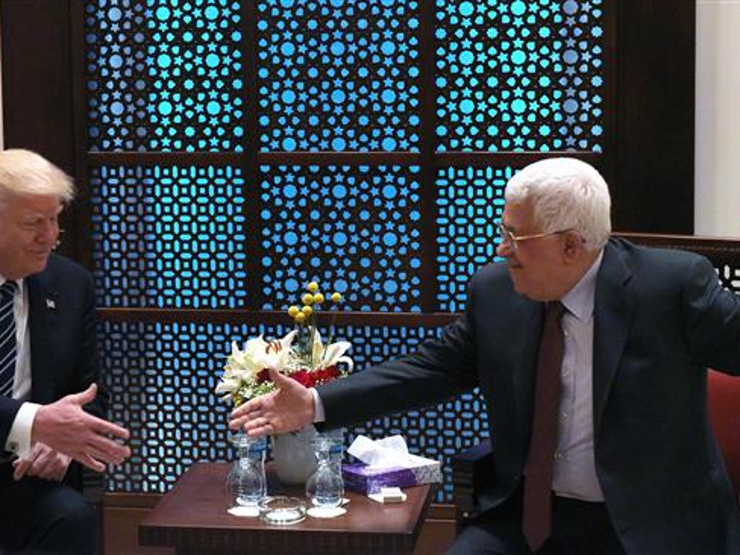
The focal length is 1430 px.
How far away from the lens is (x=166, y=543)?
11.7ft

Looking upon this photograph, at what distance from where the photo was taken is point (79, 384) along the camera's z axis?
3.81m

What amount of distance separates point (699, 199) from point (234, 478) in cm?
209

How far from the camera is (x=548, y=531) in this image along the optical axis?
3291 mm

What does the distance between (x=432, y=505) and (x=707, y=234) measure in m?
1.37

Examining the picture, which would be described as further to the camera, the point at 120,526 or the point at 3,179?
the point at 120,526

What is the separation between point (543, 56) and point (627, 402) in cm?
202

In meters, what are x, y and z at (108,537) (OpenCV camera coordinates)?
(-0.98, 0.98, 5.34)

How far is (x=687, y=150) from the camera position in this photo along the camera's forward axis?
4.88m

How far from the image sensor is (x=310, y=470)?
389cm

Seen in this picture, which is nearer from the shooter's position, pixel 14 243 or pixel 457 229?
pixel 14 243

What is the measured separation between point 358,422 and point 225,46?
2.05 meters

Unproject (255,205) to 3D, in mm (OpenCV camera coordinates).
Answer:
(-412, -259, 5120)

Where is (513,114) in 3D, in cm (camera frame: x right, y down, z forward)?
(50, -57, 499)

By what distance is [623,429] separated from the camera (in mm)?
3227

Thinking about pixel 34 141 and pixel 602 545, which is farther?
pixel 34 141

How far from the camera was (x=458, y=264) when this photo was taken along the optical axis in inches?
200

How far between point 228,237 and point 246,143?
0.36 m

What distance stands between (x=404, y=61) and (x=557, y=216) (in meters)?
1.96

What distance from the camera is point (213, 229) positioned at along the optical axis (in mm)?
5190

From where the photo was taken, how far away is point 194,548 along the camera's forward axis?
3.57m
